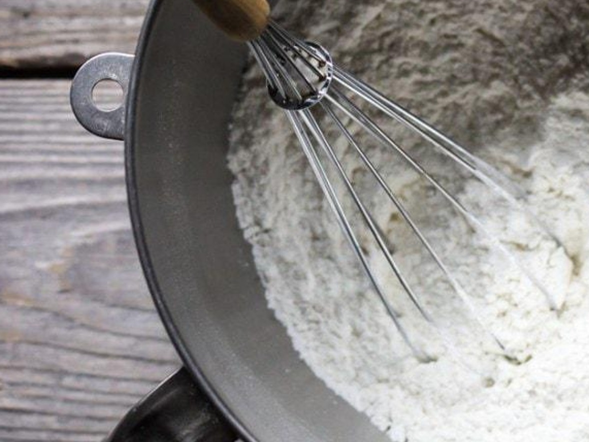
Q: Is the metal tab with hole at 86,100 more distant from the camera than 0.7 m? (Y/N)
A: N
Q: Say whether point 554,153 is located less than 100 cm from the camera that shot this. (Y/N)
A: Y
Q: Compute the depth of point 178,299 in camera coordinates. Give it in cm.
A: 51.0 cm
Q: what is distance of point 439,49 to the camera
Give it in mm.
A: 558 mm
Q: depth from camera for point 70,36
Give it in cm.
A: 60.2 cm
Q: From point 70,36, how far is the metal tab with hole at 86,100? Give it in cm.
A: 10.7 cm
